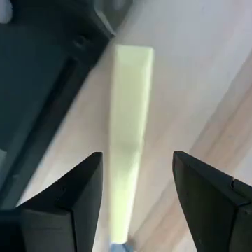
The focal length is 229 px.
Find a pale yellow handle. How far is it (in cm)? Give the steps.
Location: (127, 133)
Opposite edges: (109, 147), (142, 150)
Size in pixels = sqrt((142 - 109)^2 + (150 - 147)^2) = 33 px
Physical size ≈ 1.8 cm
Depth = focal length * physical size / size in pixels = 229 * 1.8 / 33 = 12.5 cm
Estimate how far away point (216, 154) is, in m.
0.128
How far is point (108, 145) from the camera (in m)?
0.128
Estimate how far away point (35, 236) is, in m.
0.037
